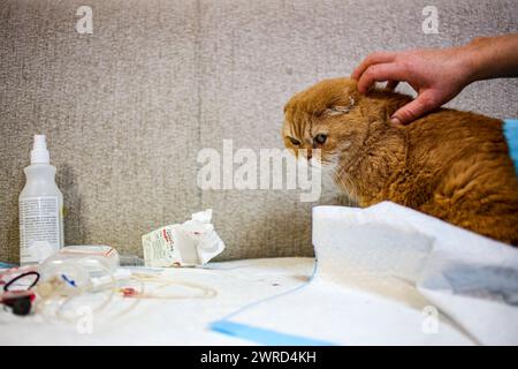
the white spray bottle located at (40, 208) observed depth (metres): 0.711
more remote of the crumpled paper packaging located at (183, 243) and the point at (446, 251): crumpled paper packaging located at (183, 243)
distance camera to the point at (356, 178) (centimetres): 66.7
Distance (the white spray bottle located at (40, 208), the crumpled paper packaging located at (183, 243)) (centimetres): 20.4
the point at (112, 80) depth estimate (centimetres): 80.2
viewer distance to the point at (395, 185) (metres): 0.628
